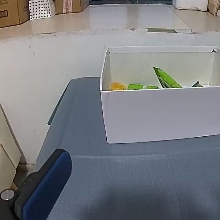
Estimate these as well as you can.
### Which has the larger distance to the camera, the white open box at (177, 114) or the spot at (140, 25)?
The spot at (140, 25) is the more distant one.

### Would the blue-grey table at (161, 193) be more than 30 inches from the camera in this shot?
No

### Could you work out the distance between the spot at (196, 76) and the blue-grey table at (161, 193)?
Close to 13.7 inches.

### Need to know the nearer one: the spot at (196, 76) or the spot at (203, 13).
Looks like the spot at (196, 76).

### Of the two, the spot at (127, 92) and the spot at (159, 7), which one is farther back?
The spot at (159, 7) sits farther back.

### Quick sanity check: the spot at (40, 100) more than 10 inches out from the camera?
Yes

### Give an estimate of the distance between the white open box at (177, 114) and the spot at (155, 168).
My estimate is 4.0 inches.

